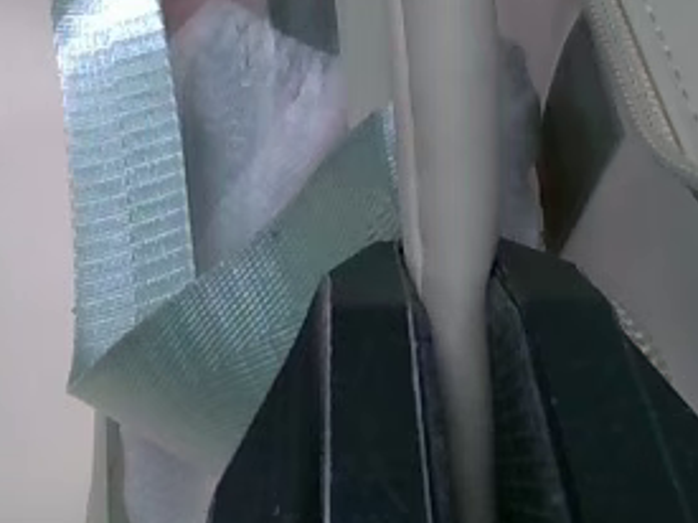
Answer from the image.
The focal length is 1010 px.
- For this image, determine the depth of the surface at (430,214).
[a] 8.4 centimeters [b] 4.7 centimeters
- a
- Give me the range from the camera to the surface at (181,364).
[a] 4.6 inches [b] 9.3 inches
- a
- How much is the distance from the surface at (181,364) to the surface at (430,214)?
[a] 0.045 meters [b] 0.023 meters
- a
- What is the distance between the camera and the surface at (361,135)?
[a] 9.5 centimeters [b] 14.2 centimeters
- a
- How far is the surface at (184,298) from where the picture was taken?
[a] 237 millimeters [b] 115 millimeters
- b
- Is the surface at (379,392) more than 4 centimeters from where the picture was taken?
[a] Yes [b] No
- a
